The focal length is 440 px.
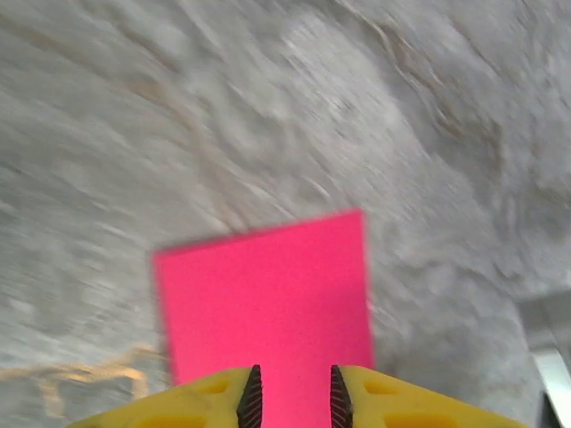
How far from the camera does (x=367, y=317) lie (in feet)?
0.65

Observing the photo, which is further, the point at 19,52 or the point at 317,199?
the point at 317,199

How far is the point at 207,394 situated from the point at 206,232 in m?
0.08

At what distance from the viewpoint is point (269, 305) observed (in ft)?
0.54

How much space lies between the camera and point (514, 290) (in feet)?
0.92

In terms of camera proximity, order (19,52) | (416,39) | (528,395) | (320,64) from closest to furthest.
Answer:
(19,52) < (320,64) < (416,39) < (528,395)

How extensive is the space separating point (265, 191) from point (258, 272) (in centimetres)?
3.0

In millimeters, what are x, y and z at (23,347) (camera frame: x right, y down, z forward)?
(-71, 36, 117)

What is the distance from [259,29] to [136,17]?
0.04m

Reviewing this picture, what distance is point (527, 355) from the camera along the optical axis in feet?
0.98

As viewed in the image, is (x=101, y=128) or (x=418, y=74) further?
(x=418, y=74)

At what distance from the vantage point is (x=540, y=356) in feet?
0.47

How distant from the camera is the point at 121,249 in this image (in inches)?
5.17

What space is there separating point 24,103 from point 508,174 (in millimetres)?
257

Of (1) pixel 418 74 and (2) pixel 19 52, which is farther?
(1) pixel 418 74

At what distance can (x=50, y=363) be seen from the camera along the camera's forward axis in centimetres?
12.1

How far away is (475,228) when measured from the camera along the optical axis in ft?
0.81

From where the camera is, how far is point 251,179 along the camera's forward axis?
15.7cm

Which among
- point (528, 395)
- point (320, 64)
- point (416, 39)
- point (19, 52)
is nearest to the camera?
point (19, 52)

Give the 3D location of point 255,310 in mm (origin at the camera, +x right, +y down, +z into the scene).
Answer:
(-11, 36, 161)

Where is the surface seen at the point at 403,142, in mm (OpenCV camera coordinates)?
(56, -34, 206)

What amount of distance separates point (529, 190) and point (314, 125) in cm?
18.7
